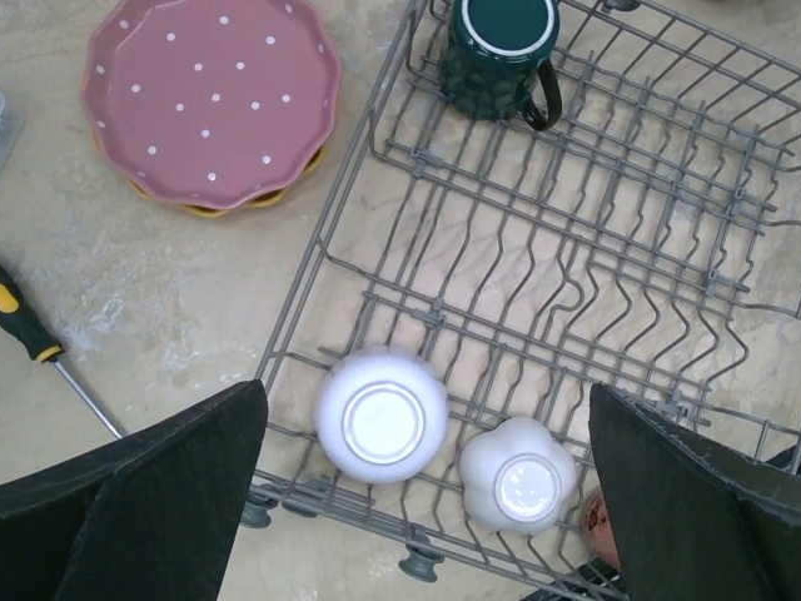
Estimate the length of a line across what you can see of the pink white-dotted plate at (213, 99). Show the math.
Actual size ~ 19.1 cm
Edges: (84, 104), (334, 104)
Size in pixels = 334 - 84 = 250 px
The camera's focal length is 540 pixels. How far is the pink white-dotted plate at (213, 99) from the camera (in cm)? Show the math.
Depth = focal length * actual size / size in pixels = 540 * 19.1 / 250 = 41.3 cm
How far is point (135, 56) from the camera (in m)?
0.423
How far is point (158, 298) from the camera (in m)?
0.437
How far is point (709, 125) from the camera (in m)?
0.522
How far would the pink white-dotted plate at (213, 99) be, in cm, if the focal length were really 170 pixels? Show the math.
Depth = focal length * actual size / size in pixels = 170 * 19.1 / 250 = 13.0 cm
